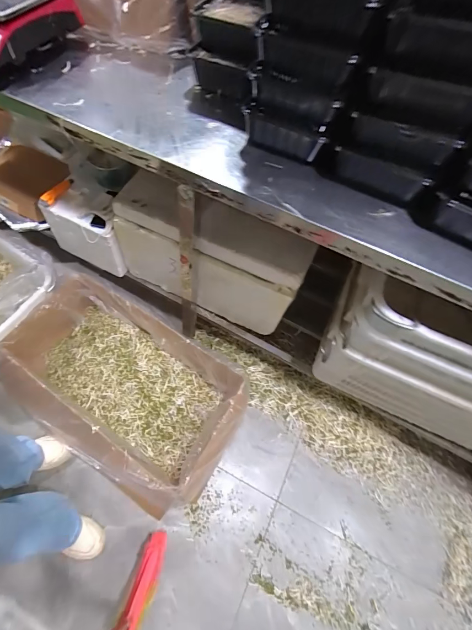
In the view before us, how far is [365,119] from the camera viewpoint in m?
0.536

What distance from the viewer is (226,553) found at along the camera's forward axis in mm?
989

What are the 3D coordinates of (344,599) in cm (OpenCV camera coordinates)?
(30.4, 84.2, 98.2)

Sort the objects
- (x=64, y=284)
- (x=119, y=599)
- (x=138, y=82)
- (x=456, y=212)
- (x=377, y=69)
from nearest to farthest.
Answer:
(x=377, y=69)
(x=456, y=212)
(x=138, y=82)
(x=119, y=599)
(x=64, y=284)

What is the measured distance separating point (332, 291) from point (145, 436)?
0.850m

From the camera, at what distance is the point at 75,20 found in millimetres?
706

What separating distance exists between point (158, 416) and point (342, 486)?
26.28 inches

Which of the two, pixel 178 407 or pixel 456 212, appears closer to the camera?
pixel 456 212

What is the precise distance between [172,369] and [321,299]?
0.619 m

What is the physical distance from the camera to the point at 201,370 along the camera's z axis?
3.978 feet

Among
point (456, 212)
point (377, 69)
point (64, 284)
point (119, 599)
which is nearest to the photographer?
point (377, 69)

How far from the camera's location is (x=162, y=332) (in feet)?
3.585

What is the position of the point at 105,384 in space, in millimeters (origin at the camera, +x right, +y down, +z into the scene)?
(-483, 252, 1085)

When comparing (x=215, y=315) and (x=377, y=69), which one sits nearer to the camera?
(x=377, y=69)

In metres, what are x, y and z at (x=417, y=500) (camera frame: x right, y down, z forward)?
(0.585, 0.620, 1.151)

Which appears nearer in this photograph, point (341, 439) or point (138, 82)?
point (138, 82)

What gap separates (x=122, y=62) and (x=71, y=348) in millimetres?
917

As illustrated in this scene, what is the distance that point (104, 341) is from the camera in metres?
1.163

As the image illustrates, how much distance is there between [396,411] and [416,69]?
2.826 feet

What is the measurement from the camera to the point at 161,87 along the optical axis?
0.729 m

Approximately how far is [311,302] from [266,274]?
43.6 cm

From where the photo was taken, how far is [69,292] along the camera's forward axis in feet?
3.586

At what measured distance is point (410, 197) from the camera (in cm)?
60.4
